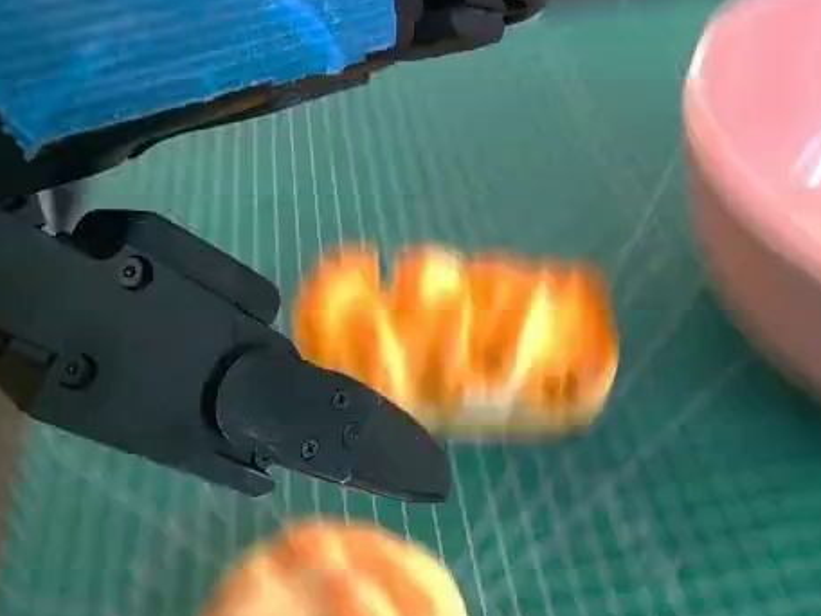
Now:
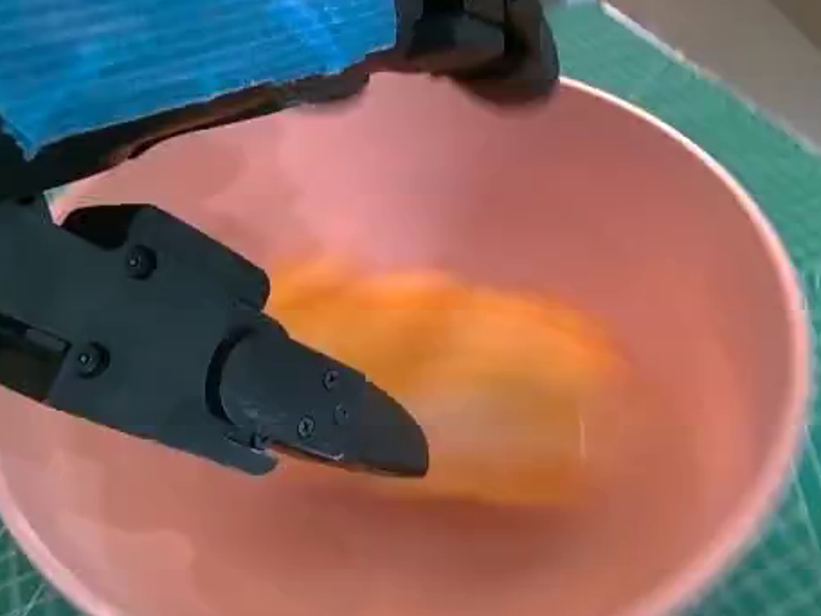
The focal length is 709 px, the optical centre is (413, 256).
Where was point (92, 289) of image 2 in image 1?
on the gripper
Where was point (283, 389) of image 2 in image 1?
on the gripper
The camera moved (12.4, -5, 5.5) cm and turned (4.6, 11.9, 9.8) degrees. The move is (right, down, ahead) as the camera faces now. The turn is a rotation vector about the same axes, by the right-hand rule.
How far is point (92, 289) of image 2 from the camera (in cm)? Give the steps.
Match in image 1: it moves with the camera, so can't triangulate
Estimated depth ~ 7.9 cm
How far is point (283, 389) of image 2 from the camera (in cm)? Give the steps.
Match in image 1: it moves with the camera, so can't triangulate
Estimated depth ~ 9.8 cm
